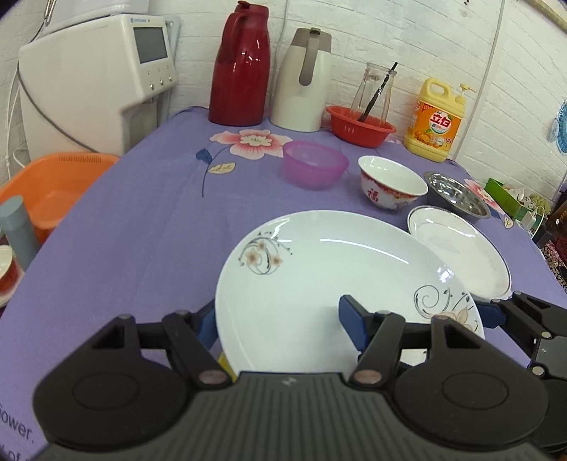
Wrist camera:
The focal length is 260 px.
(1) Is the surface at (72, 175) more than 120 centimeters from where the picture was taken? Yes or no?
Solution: no
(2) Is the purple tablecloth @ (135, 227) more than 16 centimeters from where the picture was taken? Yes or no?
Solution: yes
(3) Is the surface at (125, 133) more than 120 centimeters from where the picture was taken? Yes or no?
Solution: no
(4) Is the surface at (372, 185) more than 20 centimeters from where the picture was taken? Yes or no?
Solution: yes
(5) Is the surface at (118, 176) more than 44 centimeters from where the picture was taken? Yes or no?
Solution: no
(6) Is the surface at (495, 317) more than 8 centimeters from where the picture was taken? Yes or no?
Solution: yes
